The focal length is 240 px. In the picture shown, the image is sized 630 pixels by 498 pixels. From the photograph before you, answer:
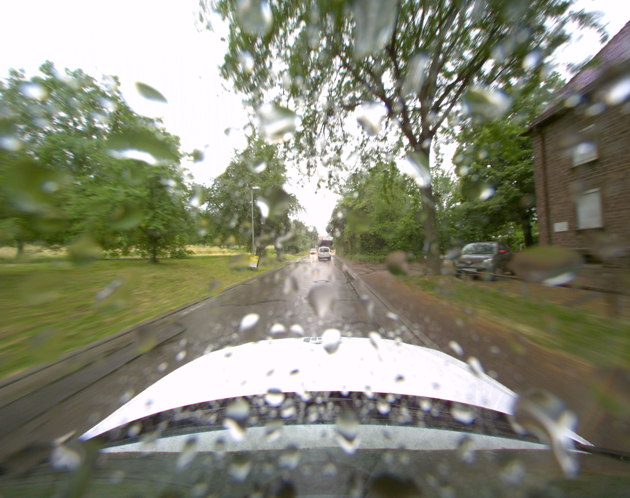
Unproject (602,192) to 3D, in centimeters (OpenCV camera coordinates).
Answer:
(1341, -258, 1118)

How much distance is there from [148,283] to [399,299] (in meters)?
8.57

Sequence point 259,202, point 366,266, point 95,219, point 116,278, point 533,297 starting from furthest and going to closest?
point 259,202 → point 366,266 → point 95,219 → point 116,278 → point 533,297

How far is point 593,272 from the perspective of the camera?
968cm

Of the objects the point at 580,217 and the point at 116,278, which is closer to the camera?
the point at 116,278

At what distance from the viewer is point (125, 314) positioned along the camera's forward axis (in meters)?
5.78

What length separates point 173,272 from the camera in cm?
1071

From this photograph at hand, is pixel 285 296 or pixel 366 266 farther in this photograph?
pixel 366 266

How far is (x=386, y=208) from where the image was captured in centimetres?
2271

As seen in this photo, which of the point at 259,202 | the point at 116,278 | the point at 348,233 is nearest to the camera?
the point at 116,278

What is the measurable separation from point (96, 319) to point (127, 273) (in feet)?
15.0

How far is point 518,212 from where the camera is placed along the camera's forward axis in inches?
940

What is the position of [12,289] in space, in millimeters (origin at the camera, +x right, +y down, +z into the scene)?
(-7280, 984, 5592)

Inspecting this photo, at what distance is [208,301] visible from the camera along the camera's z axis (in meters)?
7.60

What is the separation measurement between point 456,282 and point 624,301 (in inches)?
137

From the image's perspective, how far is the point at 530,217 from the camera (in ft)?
72.0

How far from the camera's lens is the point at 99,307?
5.89 meters

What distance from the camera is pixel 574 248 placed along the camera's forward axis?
1239 cm

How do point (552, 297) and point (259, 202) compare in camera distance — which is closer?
point (552, 297)

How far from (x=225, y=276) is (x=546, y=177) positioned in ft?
64.0

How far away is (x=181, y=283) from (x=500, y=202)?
22566 mm

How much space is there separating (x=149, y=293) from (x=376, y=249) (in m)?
18.4

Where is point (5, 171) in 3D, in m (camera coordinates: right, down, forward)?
(-7.19, -1.72, 5.40)
